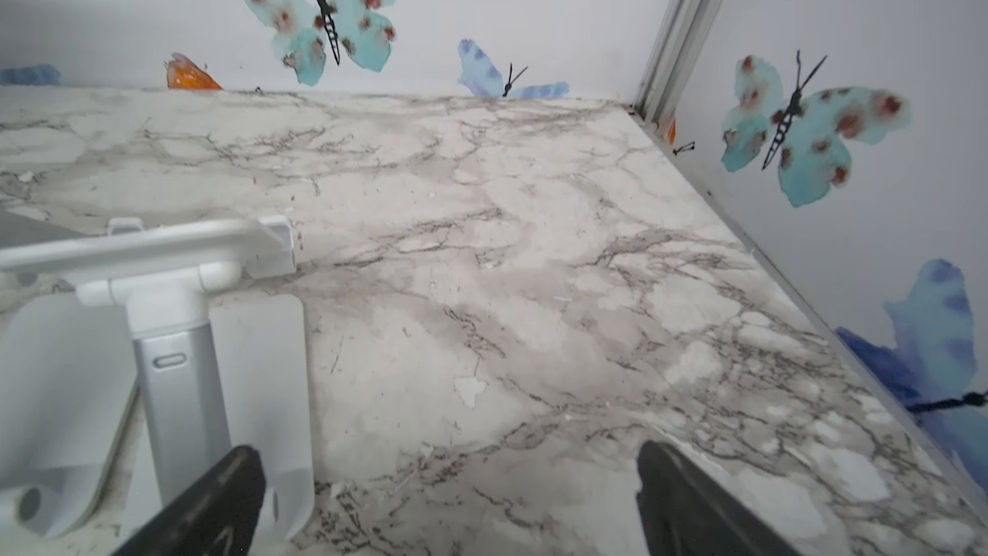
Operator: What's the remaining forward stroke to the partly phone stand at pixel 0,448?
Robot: Around 5 cm to go.
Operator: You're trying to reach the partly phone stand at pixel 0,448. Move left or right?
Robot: Left.
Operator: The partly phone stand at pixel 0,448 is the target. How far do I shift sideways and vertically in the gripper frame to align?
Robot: You'd move 18 cm to the left and 5 cm down.
